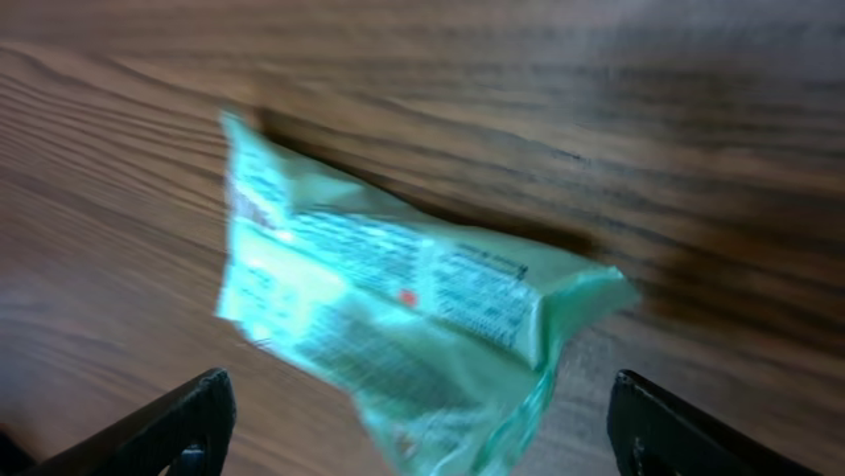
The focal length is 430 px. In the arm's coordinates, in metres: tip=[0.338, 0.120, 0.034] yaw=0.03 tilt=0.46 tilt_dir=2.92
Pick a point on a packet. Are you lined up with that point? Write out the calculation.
Packet: at (427, 310)
Spot straight below the gripper: (452, 346)
Offset right in the picture ≈ -0.009 m
Offset up in the picture ≈ 0.008 m
Picture right, in the arm's axes = (cos(yaw), sin(yaw)) = (cos(0.03), sin(0.03)) = (1.000, 0.030)
Picture up, in the arm's axes = (-sin(yaw), cos(yaw)) = (-0.030, 1.000)
Move = offset right × picture right + offset up × picture up = -0.009 × (1.000, 0.030) + 0.008 × (-0.030, 1.000) = (-0.009, 0.008) m
New position = tip + move = (0.338, 0.120) + (-0.009, 0.008) = (0.329, 0.128) m
Length of the move = √((-0.009)² + 0.008²) = 0.012 m
Lined up (within 0.02 m)? 0.012 < 0.02, so yes
